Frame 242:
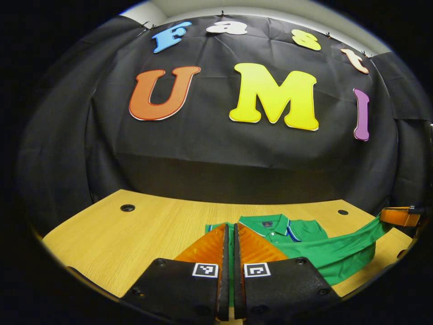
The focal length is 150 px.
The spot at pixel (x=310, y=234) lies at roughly 28cm from the camera.
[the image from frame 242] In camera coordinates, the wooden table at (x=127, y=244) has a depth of 23cm.
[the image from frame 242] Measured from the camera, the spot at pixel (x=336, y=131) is 42cm away.
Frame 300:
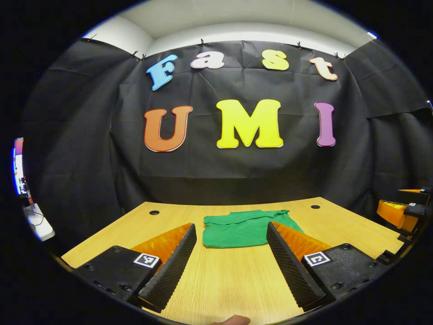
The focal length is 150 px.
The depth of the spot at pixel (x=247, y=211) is 61cm.
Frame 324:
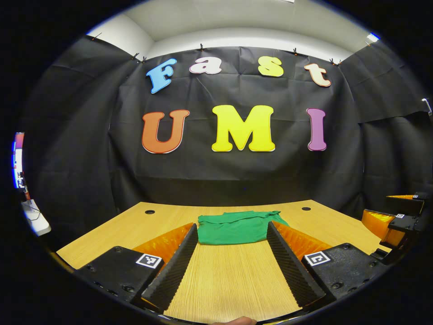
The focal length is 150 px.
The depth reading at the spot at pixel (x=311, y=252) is 7cm.
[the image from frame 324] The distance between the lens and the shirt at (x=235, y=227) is 49cm.
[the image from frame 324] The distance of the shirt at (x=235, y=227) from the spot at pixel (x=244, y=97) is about 76cm.
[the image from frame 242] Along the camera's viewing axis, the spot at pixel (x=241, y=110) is 47cm out.
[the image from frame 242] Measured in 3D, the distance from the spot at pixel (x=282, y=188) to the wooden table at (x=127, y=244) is 53cm.
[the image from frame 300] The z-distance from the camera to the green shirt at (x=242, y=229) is 46cm.
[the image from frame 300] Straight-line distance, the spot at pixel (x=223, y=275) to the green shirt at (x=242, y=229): 23cm.
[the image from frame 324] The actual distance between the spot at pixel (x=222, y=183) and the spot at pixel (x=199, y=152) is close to 22cm.
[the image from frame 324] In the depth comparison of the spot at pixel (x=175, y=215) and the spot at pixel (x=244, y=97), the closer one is the spot at pixel (x=175, y=215).
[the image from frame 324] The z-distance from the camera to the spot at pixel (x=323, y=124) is 68cm.
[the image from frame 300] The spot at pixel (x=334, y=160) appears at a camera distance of 62cm.
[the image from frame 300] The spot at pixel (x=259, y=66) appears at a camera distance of 67cm.
